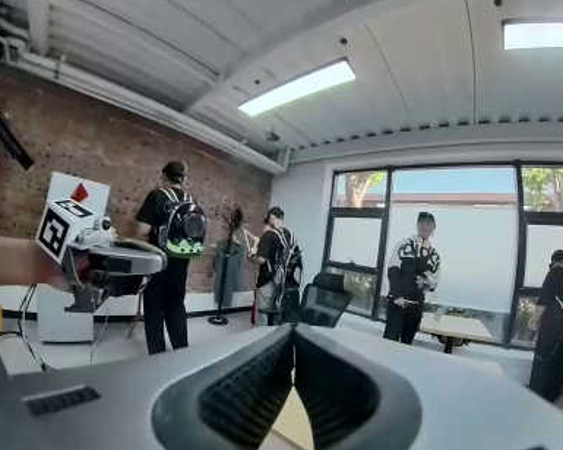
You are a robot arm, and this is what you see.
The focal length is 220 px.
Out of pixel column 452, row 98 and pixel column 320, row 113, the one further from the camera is pixel column 320, row 113.
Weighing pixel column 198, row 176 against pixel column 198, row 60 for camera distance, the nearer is pixel column 198, row 60.
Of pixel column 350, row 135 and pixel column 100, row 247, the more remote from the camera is pixel column 350, row 135.
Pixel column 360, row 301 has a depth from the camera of 302 centimeters.
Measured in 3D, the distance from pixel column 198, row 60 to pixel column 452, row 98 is 261 centimeters.
